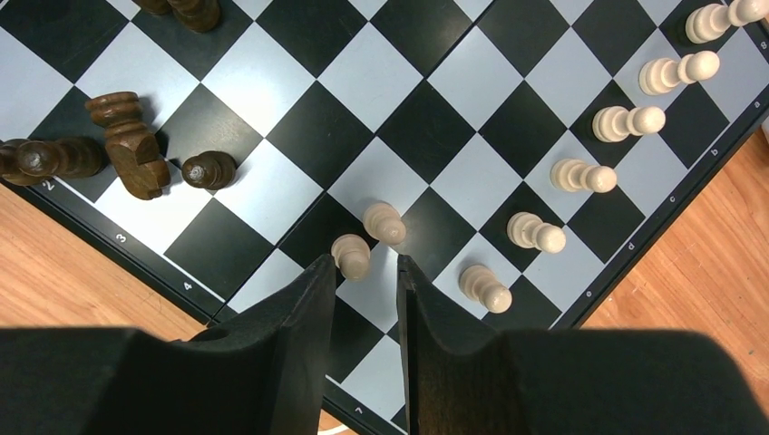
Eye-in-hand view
In the left-right direction, the cream turned-wood pawn at (481, 287) is displaced from the claw by 1.9 inches right.
Moving straight along its axis, the tool tip reaches the level of the board at (414, 104) after 2.4 inches.
The TCP must translate sideways to align with the board at (414, 104), by 0.8 inches right.
